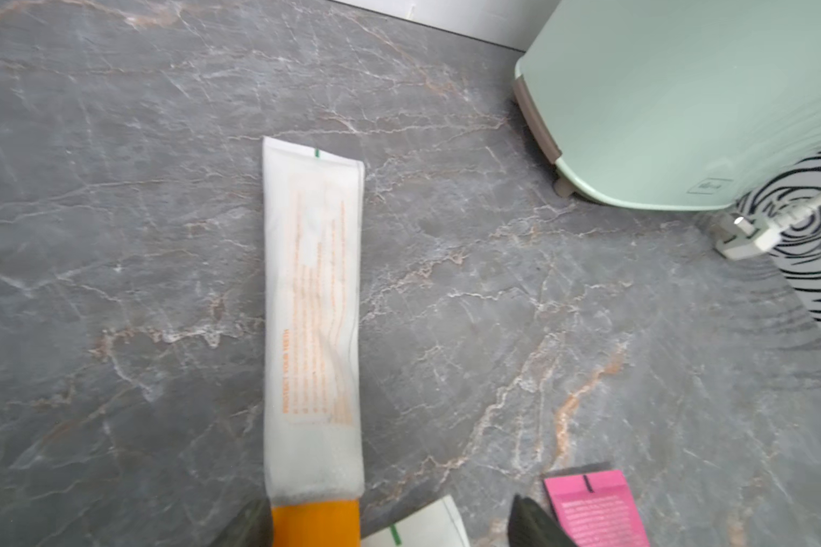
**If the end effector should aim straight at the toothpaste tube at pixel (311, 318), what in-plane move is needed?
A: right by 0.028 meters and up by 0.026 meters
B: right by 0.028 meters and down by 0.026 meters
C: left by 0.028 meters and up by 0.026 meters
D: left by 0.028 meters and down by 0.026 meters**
C

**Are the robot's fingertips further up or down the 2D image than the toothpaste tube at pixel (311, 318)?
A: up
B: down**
B

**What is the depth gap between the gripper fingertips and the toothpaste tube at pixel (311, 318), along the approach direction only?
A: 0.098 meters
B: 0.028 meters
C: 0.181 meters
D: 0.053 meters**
D

